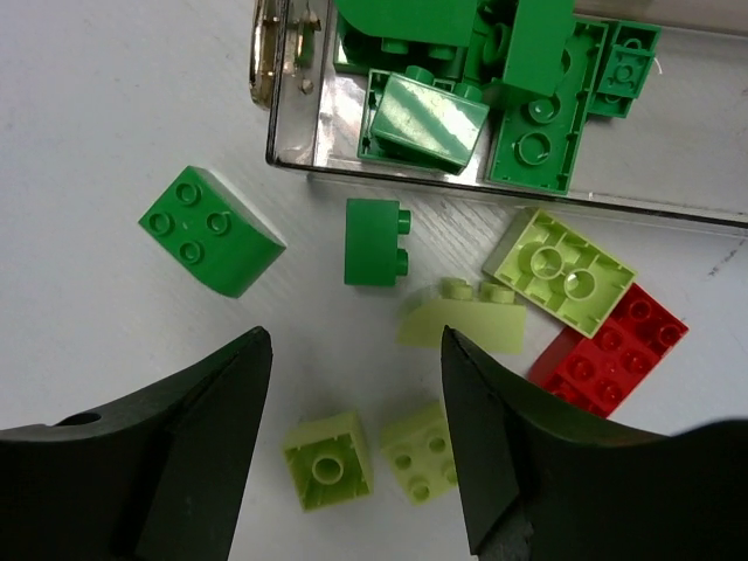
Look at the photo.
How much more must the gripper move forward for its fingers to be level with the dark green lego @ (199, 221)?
Roughly 52 mm

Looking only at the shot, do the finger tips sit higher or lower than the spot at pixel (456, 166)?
Lower

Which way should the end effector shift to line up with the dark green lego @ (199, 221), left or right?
Left

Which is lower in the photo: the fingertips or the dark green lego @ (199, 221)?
The fingertips

